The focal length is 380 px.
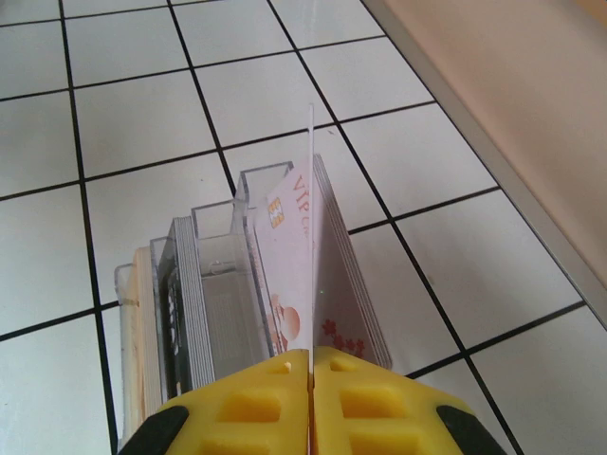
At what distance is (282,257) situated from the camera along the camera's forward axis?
0.147 metres

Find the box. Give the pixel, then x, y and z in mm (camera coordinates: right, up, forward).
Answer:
(217, 284), at (-37, -23, 161)

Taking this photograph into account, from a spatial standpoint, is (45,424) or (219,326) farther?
(45,424)

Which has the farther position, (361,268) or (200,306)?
(361,268)

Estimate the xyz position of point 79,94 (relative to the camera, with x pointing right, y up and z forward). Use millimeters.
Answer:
(-185, 113, 306)

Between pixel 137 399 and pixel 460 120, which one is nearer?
pixel 137 399

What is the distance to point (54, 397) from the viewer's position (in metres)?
0.197

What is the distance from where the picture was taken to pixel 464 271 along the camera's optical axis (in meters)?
0.254

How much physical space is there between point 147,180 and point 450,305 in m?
0.226

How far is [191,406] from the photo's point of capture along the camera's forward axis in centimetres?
6.4

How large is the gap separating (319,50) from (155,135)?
17.7 cm

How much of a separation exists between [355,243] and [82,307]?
0.574 ft

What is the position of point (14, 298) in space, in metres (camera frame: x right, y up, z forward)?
(-0.172, -0.040, 0.221)

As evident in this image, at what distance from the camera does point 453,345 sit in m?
0.229

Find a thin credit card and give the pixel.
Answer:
[311, 217]

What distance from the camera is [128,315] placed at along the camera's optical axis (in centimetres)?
21.3

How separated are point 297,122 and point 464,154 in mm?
140

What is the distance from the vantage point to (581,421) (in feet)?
0.698

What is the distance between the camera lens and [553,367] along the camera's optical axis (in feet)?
0.743
